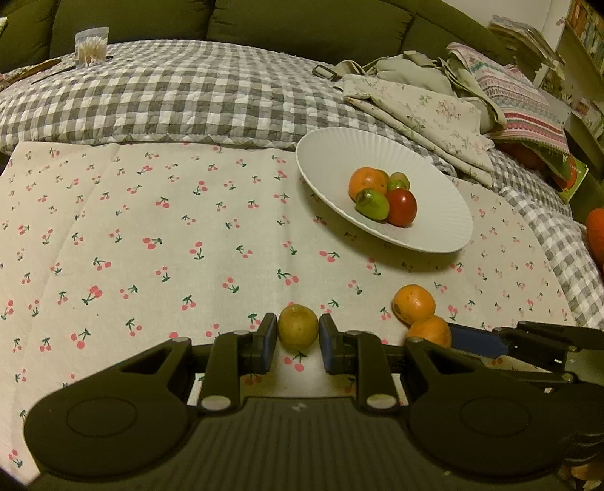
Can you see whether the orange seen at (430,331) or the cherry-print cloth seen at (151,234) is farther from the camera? The farther one is the cherry-print cloth.
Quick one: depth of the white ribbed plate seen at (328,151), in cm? Maybe 31.2 centimetres.
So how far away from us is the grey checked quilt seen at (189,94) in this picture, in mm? Roughly 291 millimetres.
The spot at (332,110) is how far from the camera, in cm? It's roughly 35.3 centimetres from the lens.
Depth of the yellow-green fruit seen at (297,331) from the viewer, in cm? Roughly 15.1 centimetres.
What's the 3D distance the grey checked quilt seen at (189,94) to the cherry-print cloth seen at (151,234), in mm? The distance is about 199 millimetres.
